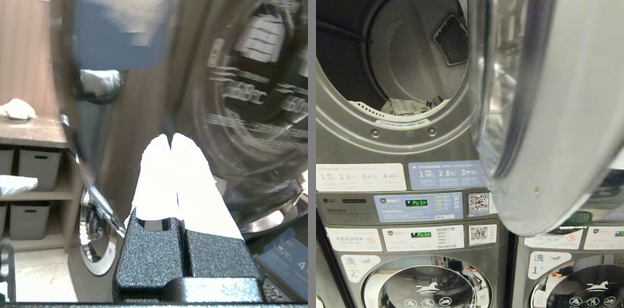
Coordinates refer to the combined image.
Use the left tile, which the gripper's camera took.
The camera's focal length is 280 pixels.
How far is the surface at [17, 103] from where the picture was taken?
1.678 metres
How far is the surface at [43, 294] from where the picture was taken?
1.630 metres
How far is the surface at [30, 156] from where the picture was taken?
1.697 metres
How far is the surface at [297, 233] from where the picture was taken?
0.547 metres
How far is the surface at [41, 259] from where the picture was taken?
1.886 metres
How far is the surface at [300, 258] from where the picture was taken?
0.542 metres
